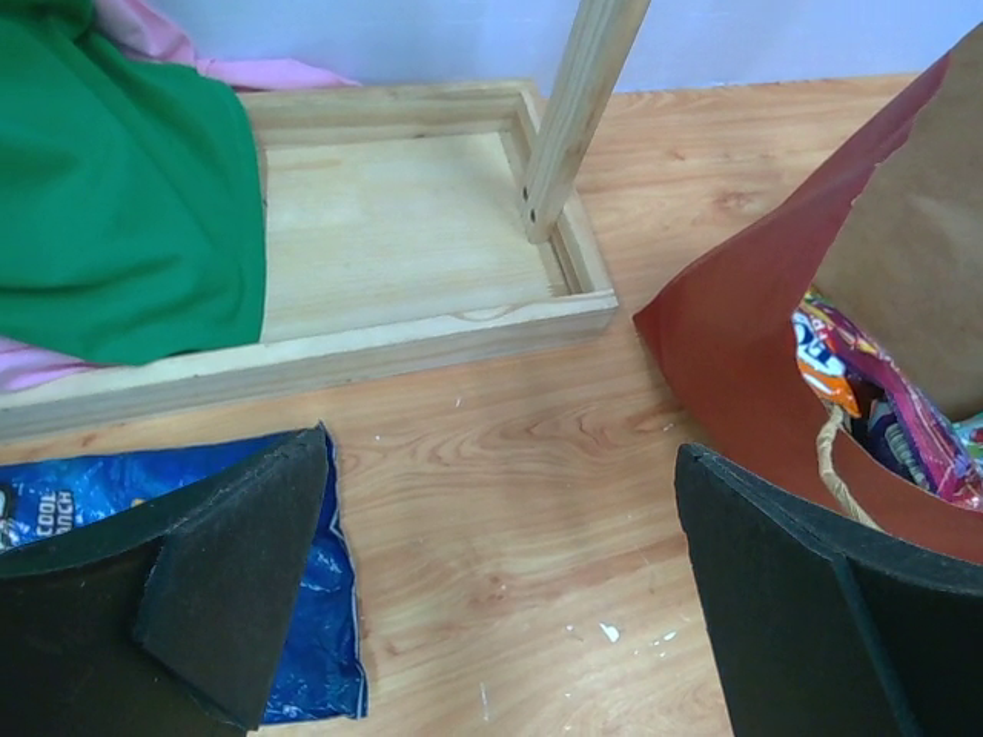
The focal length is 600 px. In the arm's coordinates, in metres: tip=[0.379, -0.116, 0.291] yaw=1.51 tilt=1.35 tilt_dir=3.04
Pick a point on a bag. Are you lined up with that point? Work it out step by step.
Bag: at (882, 229)
Spot straight below the gripper: (433, 591)
Offset right in the picture ≈ 0.279 m
Offset up in the picture ≈ 0.225 m
Picture right, in the arm's axes = (cos(yaw), sin(yaw)) = (cos(1.51), sin(1.51)) = (0.061, 0.998)
Picture up, in the arm's axes = (-sin(yaw), cos(yaw)) = (-0.998, 0.061)
Move = offset right × picture right + offset up × picture up = 0.279 × (0.061, 0.998) + 0.225 × (-0.998, 0.061) = (-0.208, 0.292) m
Goal = tip + move = (0.379, -0.116) + (-0.208, 0.292) = (0.171, 0.176) m
Length of the move = √((-0.208)² + 0.292²) = 0.359 m
Lined up (within 0.02 m)? 0.359 ≥ 0.02, so no
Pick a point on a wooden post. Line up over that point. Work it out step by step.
Wooden post: at (605, 26)
Spot straight below the gripper: (433, 591)
Offset right in the picture ≈ 0.064 m
Offset up in the picture ≈ 0.277 m
Picture right, in the arm's axes = (cos(yaw), sin(yaw)) = (cos(1.51), sin(1.51)) = (0.061, 0.998)
Picture up, in the arm's axes = (-sin(yaw), cos(yaw)) = (-0.998, 0.061)
Move = offset right × picture right + offset up × picture up = 0.064 × (0.061, 0.998) + 0.277 × (-0.998, 0.061) = (-0.273, 0.081) m
Goal = tip + move = (0.379, -0.116) + (-0.273, 0.081) = (0.106, -0.035) m
Length of the move = √((-0.273)² + 0.081²) = 0.285 m
Lined up before moving (within 0.02 m)? 0.285 ≥ 0.02, so no
